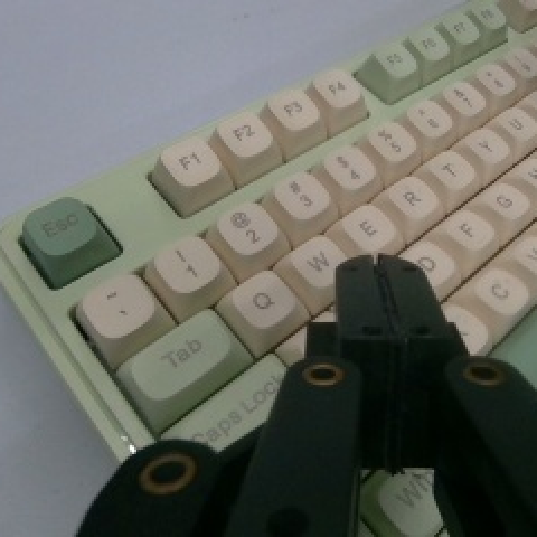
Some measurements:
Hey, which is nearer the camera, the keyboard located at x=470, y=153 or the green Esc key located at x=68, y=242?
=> The green Esc key, by the look of it.
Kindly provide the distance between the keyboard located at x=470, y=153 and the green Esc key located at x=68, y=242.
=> The distance is about 4.9 inches.
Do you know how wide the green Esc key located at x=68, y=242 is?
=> 0.7 inches wide.
